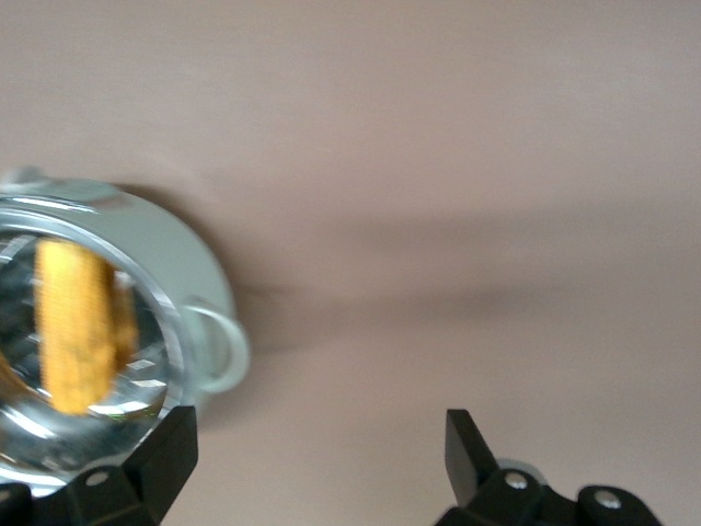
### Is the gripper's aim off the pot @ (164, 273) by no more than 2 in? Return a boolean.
False

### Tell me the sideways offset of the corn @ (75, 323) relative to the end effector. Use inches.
8.4 in left to line up with the corn @ (75, 323).

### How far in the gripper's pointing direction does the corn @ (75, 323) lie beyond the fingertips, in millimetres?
Approx. 178 mm.

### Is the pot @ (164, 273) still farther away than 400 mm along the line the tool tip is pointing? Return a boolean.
False

